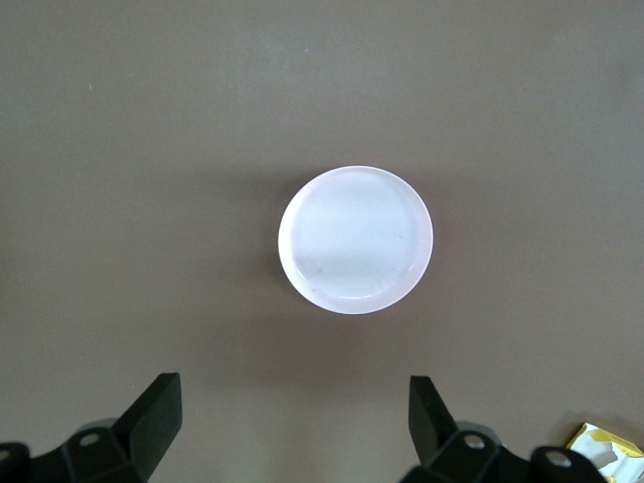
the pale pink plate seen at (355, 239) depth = 47.9 centimetres
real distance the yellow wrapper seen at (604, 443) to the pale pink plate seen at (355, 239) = 48.7 centimetres
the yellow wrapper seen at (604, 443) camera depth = 56.9 centimetres
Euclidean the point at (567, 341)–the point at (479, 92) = 35.9 centimetres
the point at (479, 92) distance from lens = 43.5 centimetres
